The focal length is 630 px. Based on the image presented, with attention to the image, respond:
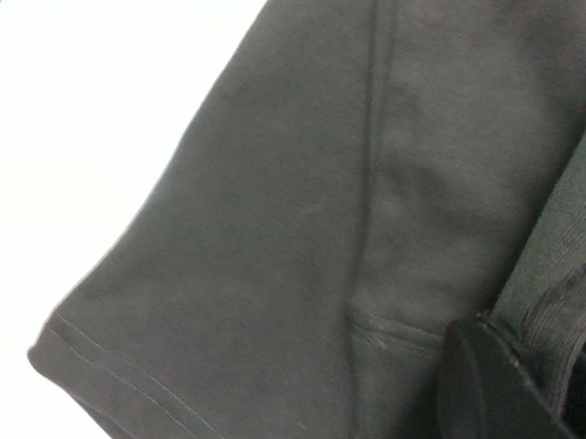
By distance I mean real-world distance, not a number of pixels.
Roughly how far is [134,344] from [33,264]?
52mm

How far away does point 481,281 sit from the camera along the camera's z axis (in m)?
0.18

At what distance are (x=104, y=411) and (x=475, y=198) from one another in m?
0.15

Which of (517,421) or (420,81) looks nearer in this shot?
(517,421)

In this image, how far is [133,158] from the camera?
8.97 inches

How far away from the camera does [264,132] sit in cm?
20.9

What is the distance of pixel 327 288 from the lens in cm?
20.4

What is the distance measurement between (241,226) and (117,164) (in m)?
0.06

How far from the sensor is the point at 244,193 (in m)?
0.21

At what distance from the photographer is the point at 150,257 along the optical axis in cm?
21.9

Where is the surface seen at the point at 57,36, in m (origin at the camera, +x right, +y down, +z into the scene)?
(-0.087, -0.068, 0.233)

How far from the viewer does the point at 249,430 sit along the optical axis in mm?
214

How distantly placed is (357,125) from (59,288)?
126 mm

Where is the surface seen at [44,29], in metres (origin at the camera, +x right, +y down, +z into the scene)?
(-0.092, -0.071, 0.233)

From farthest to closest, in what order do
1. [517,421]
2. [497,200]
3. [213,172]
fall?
[213,172], [497,200], [517,421]

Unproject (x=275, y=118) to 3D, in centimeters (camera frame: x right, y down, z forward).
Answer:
(-0.6, -3.3, 20.8)

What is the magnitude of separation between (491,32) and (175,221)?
11.5 centimetres

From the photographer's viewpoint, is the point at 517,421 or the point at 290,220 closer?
the point at 517,421

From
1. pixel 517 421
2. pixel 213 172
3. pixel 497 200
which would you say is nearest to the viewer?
pixel 517 421

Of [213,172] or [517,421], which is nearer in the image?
[517,421]

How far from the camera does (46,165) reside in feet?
0.77

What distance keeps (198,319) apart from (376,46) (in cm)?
10.6

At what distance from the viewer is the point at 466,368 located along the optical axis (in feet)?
0.34
